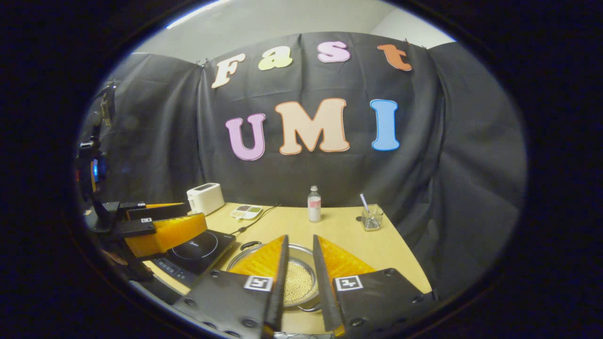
Seen from the camera, which is farther off, the surface at (367, 211) or the surface at (259, 152)?
The surface at (259, 152).
whether the surface at (214, 229) is farther from the viewer than the surface at (214, 197)
True or false?
False.
The surface at (413, 177): more than 380 millimetres from the lens or not? True or false?
True.
Camera distance of the surface at (327, 68)?
673 millimetres.
How far away does the surface at (207, 216) sit from the point where this was shot?
673 millimetres.
how far apart the surface at (367, 211) and the surface at (207, 216)
805 millimetres.
